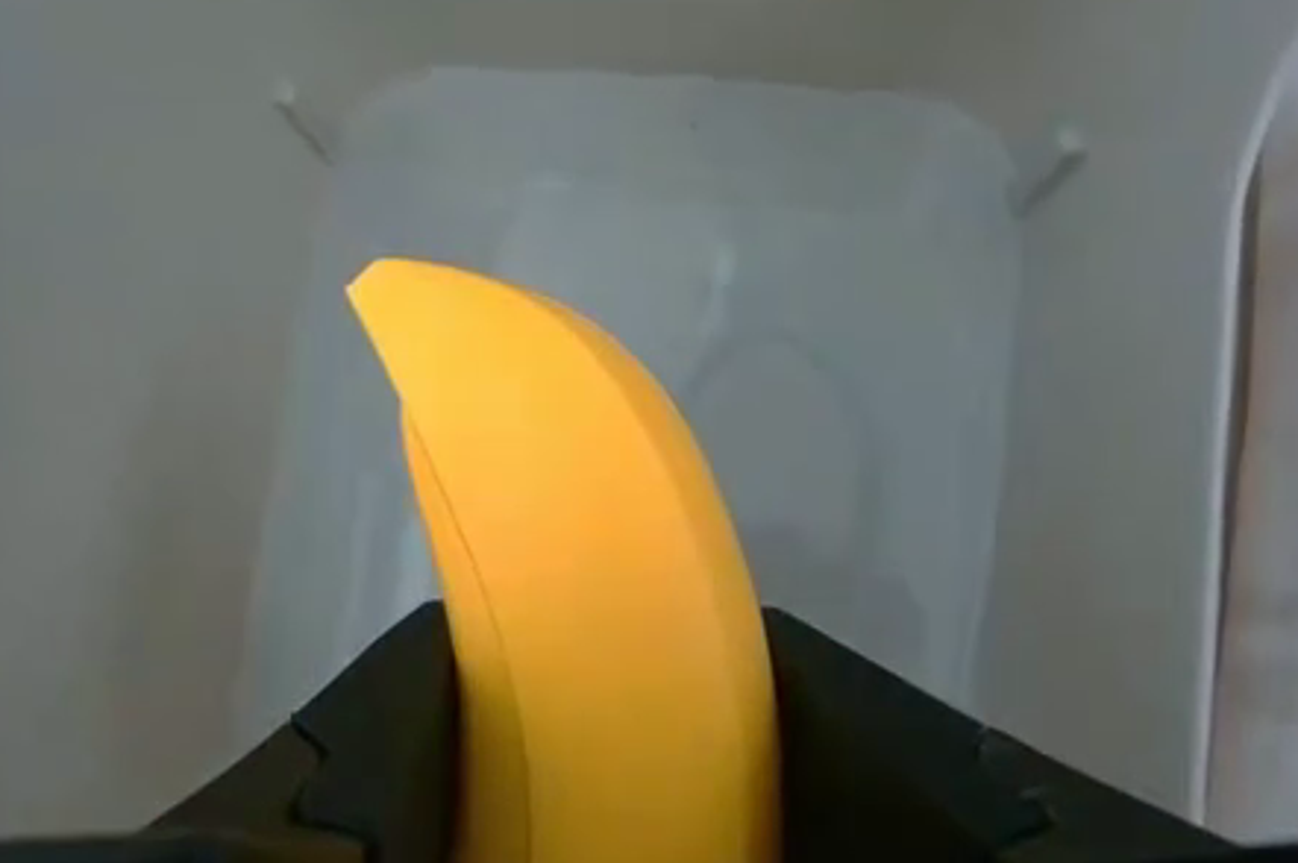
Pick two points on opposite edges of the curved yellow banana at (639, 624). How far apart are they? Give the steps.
Physical span ≈ 2.7 cm
Endpoints: (458, 647), (755, 611)
Apparent span = √((755 - 458)² + (647 - 611)²) = 299 px
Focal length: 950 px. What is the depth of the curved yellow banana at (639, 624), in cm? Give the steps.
Depth = focal length × physical span / apparent span = 950 × 2.7 / 299 = 8.6 cm
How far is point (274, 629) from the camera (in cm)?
17.1
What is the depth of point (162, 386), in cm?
13.7
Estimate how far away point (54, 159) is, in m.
0.112
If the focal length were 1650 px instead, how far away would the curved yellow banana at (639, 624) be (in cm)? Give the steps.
Depth = focal length × physical span / apparent span = 1650 × 2.7 / 299 = 14.9 cm
